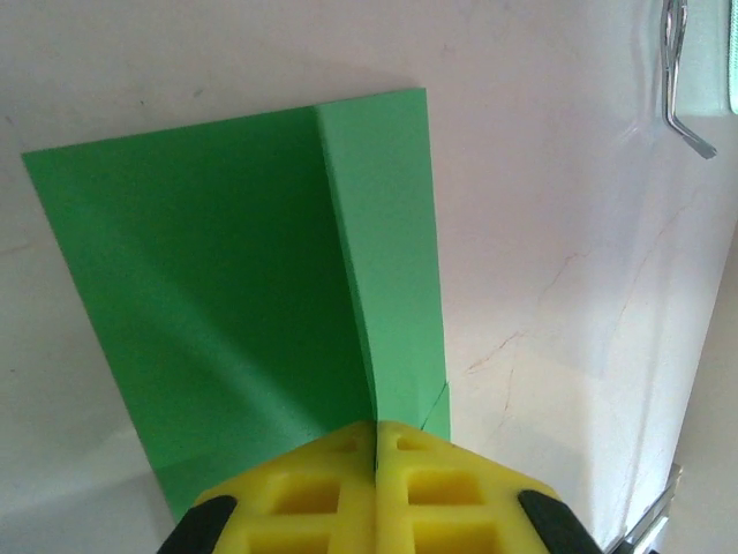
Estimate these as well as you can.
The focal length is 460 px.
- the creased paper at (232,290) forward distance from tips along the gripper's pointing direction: 21 millimetres.
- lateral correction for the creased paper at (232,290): 32 millimetres left.
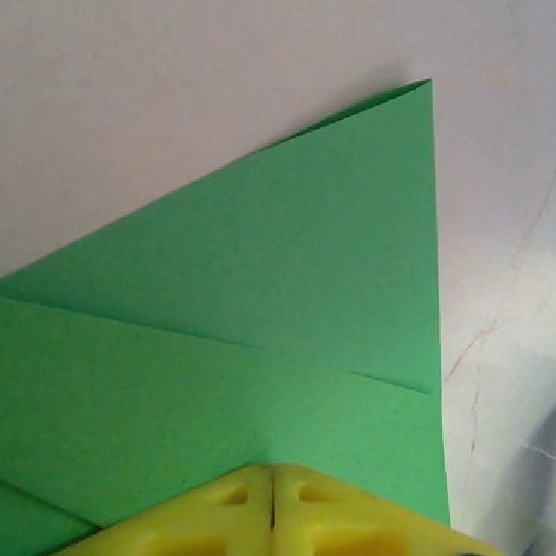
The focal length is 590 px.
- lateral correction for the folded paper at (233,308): 6 millimetres left.
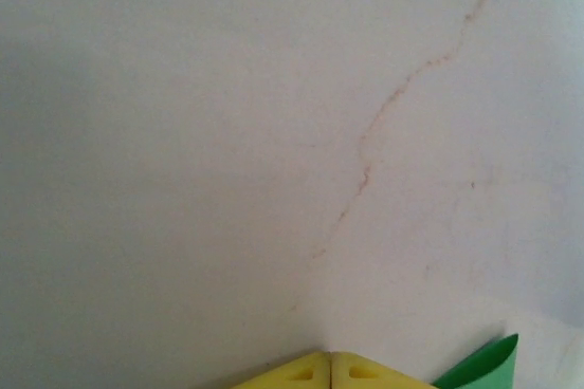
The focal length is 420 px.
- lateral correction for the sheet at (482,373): 50 millimetres right.
